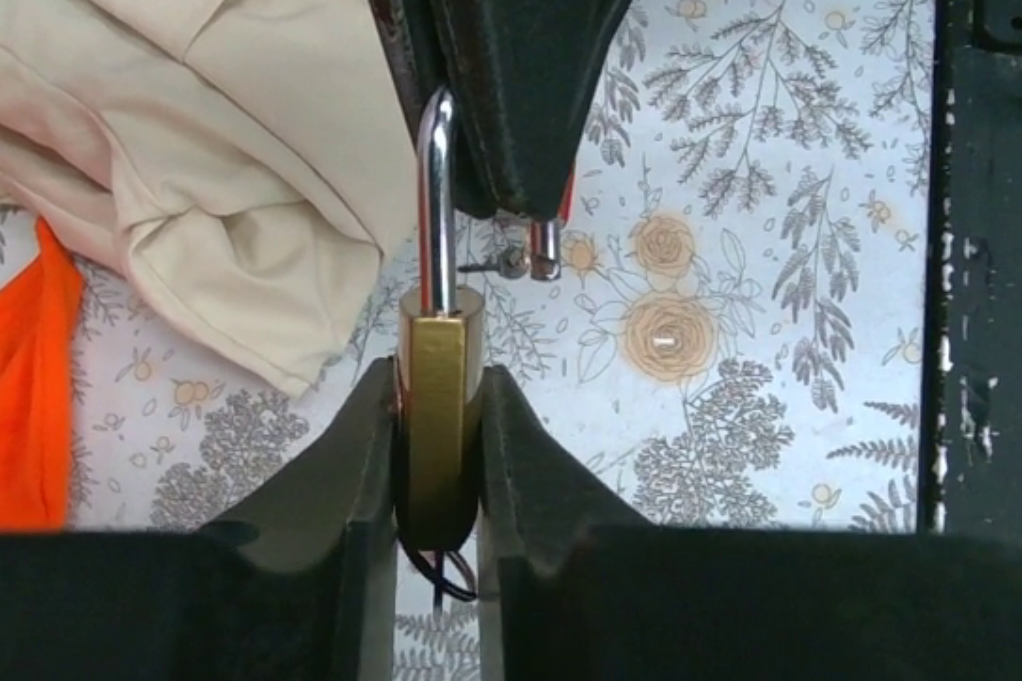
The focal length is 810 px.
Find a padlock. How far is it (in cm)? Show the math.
Location: (437, 350)
Edges: (440, 91), (440, 550)
Apparent span = 550 − 91 = 459 px
Real span ≈ 6.0 cm
Depth = focal length × real span / apparent span = 810 × 6.0 / 459 = 10.6 cm
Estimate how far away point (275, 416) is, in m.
0.370
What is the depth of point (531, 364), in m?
0.363
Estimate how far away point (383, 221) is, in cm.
34.4
